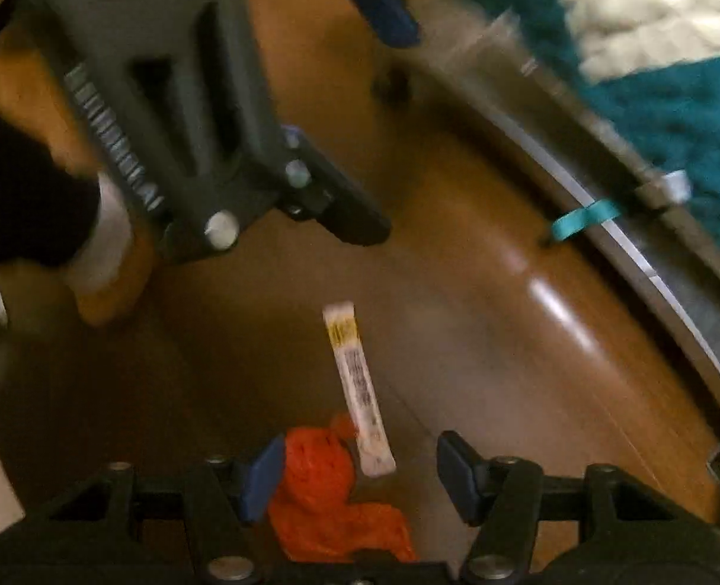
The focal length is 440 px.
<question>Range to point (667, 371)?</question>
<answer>That's 367 mm.</answer>
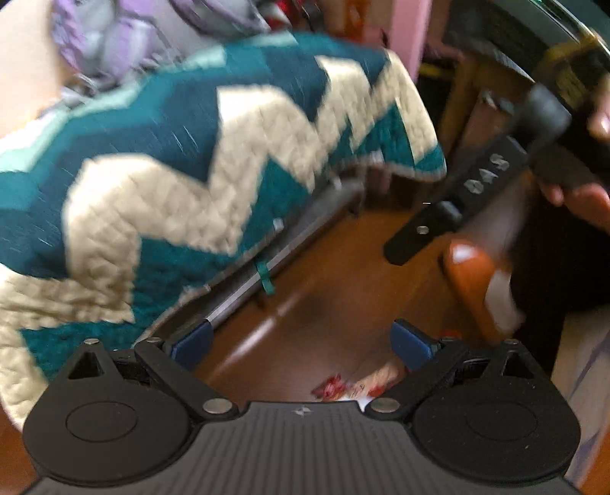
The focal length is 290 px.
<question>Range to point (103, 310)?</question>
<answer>That's 213 mm.</answer>
